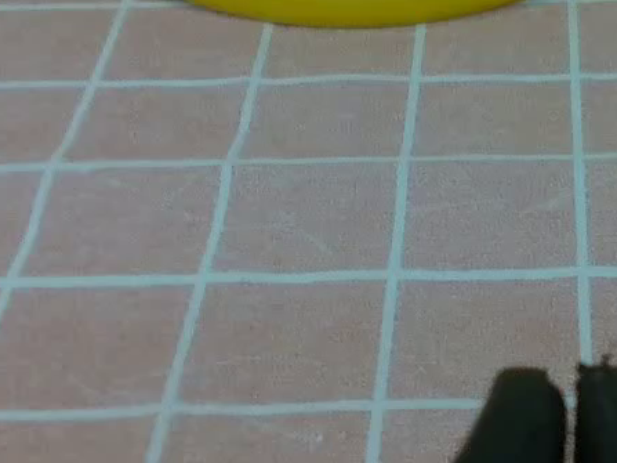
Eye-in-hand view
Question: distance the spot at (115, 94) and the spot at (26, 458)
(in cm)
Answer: 12.0 cm.

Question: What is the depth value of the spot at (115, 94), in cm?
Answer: 36.8 cm.

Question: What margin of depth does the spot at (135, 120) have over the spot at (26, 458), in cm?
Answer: 7.5 cm.

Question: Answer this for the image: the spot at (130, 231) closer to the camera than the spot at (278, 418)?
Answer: No.

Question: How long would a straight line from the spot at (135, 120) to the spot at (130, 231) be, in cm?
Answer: 4.3 cm.

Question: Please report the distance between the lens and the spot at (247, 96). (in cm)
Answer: 36.2 cm.

